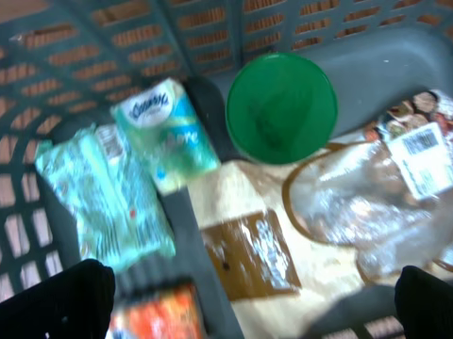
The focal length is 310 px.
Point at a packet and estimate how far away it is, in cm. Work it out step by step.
Location: (159, 122)
Opposite edges: (143, 92), (189, 180)
Apparent size = √((189 - 143)² + (180 - 92)²) = 99 px
Physical size ≈ 7.1 cm
Depth = focal length · physical size / apparent size = 310 · 7.1 / 99 = 22.2 cm
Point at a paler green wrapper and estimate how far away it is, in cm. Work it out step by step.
Location: (97, 178)
Opposite edges: (74, 135), (137, 259)
Apparent size = √((137 - 74)² + (259 - 135)²) = 139 px
Physical size ≈ 10.7 cm
Depth = focal length · physical size / apparent size = 310 · 10.7 / 139 = 23.9 cm
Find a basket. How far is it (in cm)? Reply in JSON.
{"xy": [52, 57], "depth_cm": 16.0}
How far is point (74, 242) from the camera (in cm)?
24.8
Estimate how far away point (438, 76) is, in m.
0.260
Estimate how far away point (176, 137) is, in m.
0.224
